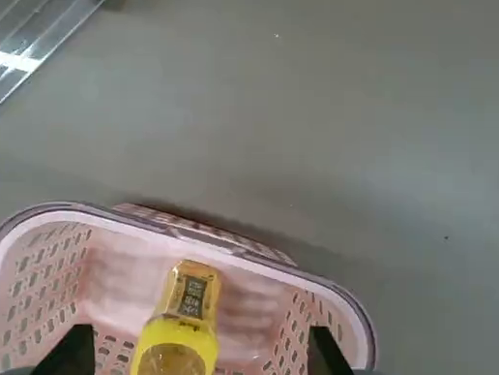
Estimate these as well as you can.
Check whether the yellow drink located at (178, 345) lies right of the TCP. Answer: No.
In the wrist camera's image, what's the vertical gap between the yellow drink located at (178, 345) and the gripper's pointing direction? I need it in cm. Answer: down 6.0
How much more must the gripper move forward for its fingers to be level with the yellow drink located at (178, 345)? I need it in cm. Just the number. Answer: 10.5
